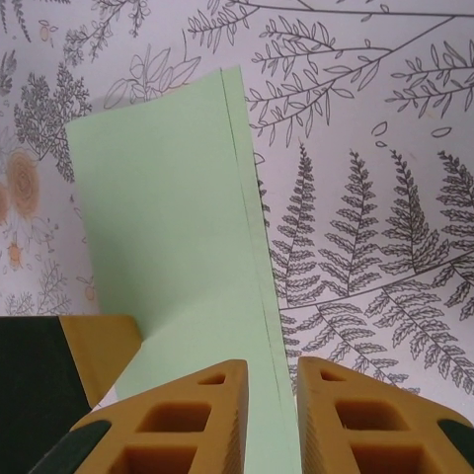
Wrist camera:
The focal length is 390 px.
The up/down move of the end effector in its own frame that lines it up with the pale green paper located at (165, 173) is 0.023 m up.
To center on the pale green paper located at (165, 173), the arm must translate left.
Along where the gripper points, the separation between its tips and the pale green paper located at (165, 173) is 0.093 m.
